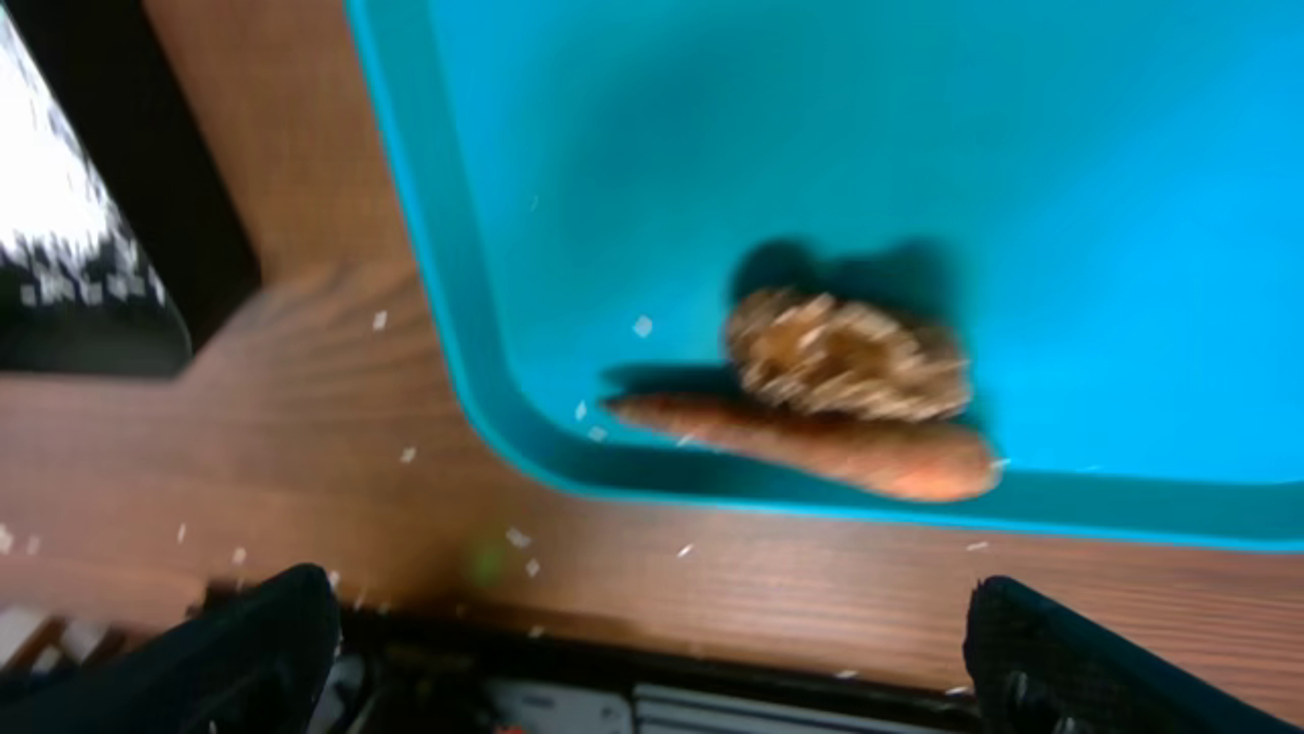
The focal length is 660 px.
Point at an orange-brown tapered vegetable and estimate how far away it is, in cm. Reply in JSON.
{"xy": [926, 461], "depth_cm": 19.3}
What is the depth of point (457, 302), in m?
0.21
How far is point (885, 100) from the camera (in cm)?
16.5
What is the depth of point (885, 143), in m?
0.17
